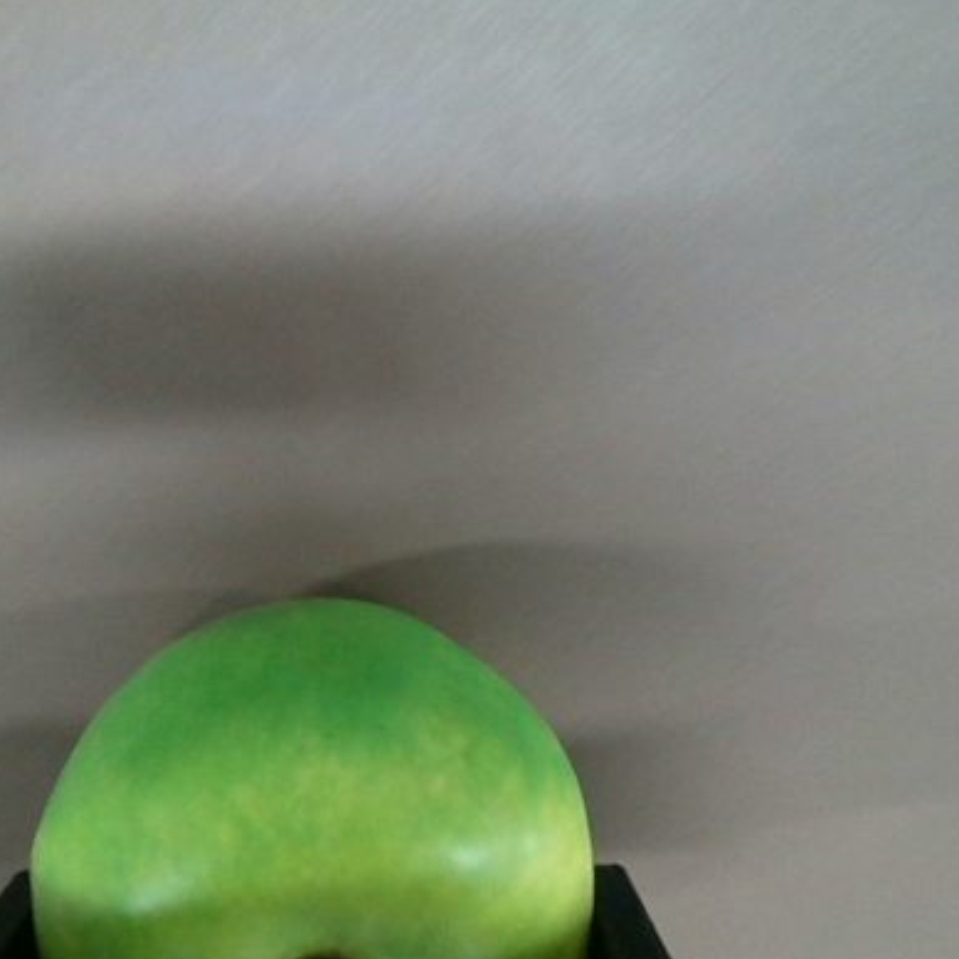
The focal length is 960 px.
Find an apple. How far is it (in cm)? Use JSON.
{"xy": [311, 869], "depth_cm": 11.3}
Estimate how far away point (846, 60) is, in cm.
14.2
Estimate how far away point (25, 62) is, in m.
0.142
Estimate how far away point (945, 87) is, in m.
0.143
